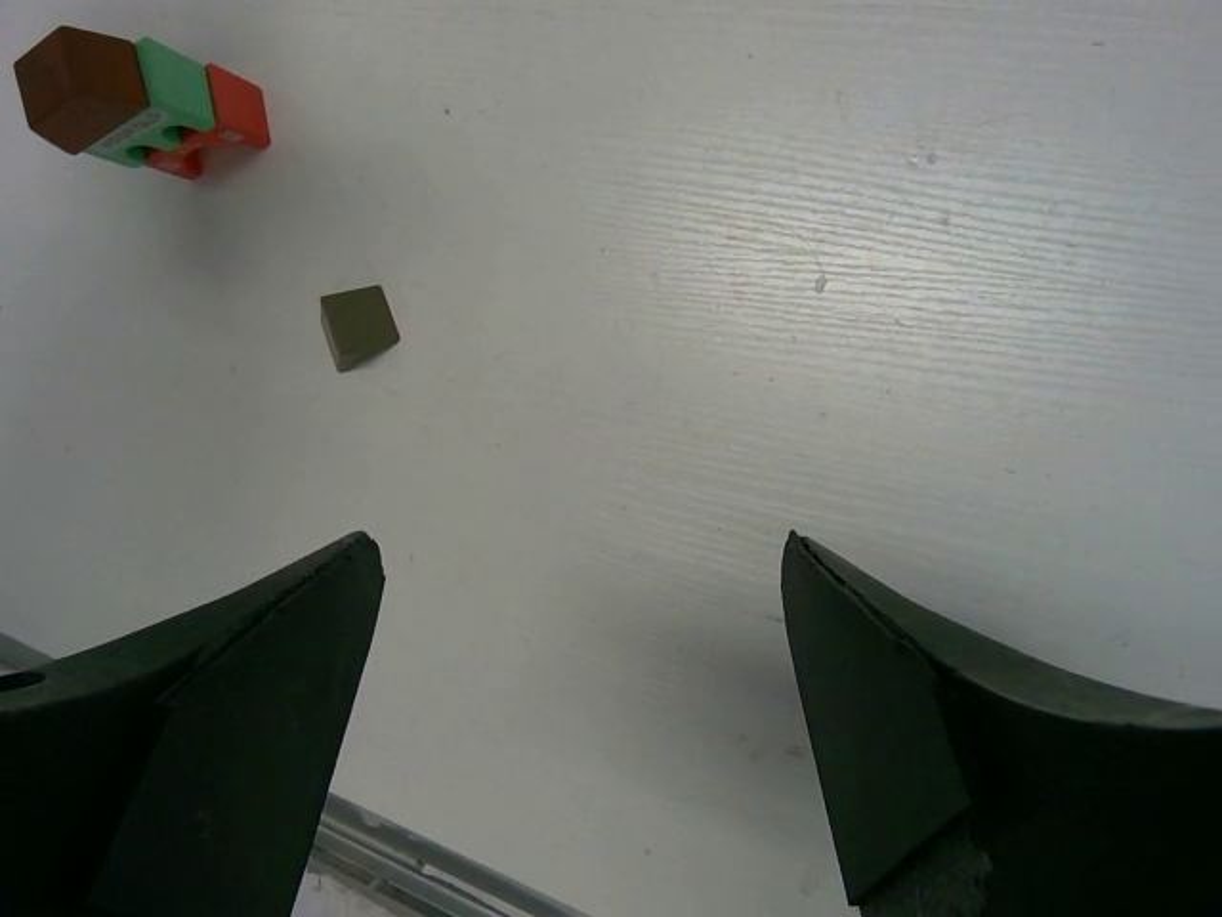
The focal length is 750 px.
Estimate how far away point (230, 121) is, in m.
0.350
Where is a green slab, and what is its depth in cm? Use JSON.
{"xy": [176, 81], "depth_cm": 32.8}
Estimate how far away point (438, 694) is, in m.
0.354
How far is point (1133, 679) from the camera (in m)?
0.248
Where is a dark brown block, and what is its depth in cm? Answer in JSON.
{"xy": [358, 323], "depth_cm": 34.4}
